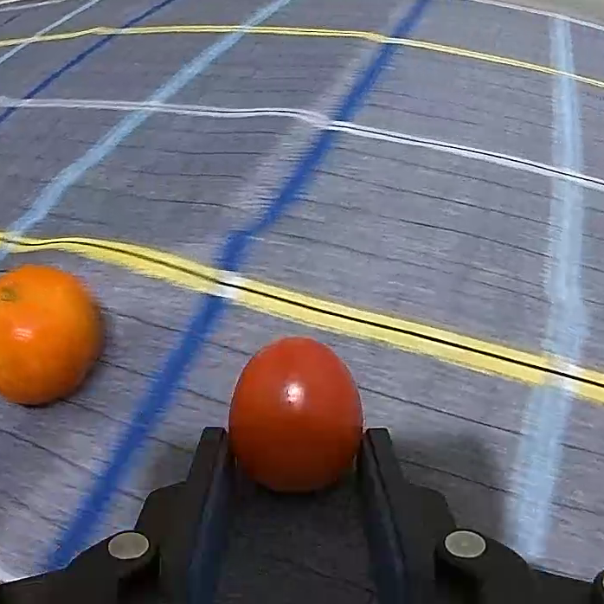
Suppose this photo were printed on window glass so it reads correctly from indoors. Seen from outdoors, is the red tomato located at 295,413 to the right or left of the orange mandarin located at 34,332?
Left.
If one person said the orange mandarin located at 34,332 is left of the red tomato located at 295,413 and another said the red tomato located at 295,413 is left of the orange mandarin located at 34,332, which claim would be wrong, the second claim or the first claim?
The second claim.
